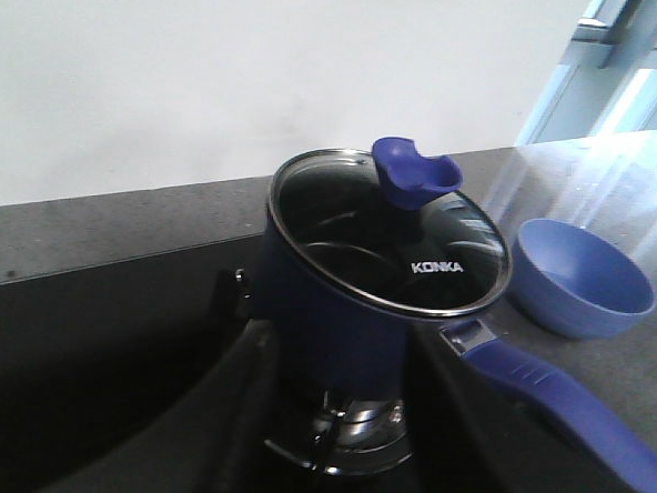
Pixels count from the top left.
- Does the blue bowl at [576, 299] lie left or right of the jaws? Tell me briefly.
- My answer: right.
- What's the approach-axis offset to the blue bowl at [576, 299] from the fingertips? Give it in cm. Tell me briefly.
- Roughly 34.5 centimetres.
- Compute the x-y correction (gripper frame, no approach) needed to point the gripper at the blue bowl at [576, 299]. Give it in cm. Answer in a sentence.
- The gripper should go 22.0 centimetres right and 18.7 centimetres down.
